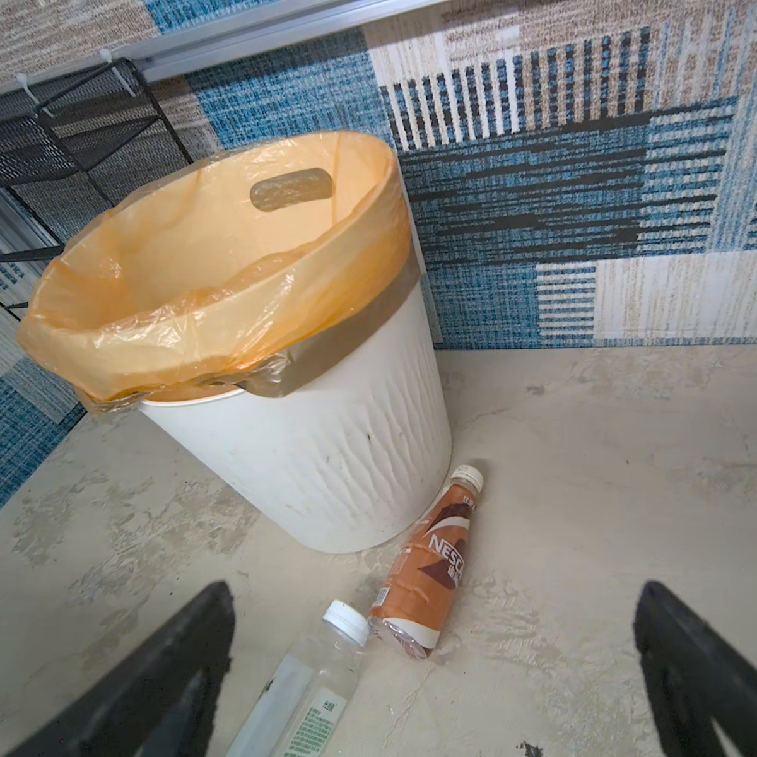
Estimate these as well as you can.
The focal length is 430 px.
Query: Whats the length of the orange-label bottle @ (415, 597)
Result: The longest side of the orange-label bottle @ (415, 597) is approximately 6.4 in.
Query: What width must the gripper clear to close on the orange-label bottle @ (415, 597)?
Result: The span of the orange-label bottle @ (415, 597) from edge to edge is 2.1 in.
Query: Could you tell me how far apart the white cap @ (344, 616) and the white ribbed bin @ (335, 455) really are?
Result: The 3D distance between the white cap @ (344, 616) and the white ribbed bin @ (335, 455) comes to 5.0 in.
